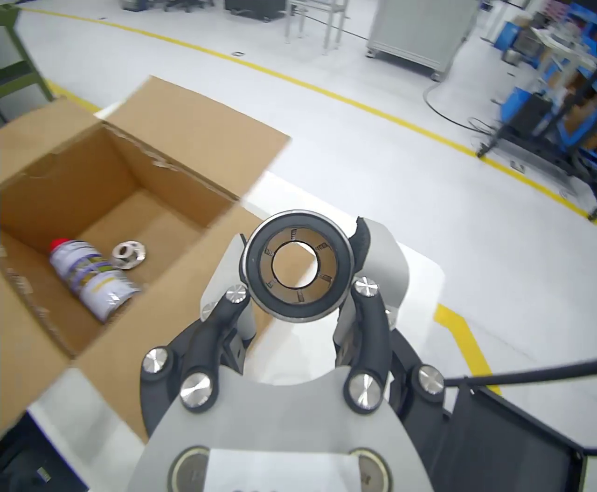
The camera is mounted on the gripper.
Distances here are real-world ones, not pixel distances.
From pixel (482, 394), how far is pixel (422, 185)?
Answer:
approx. 4.3 ft
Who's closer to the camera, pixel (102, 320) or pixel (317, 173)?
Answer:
pixel (102, 320)
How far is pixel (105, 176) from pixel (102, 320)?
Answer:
approx. 0.9 ft
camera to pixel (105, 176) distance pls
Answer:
approx. 1.3 ft
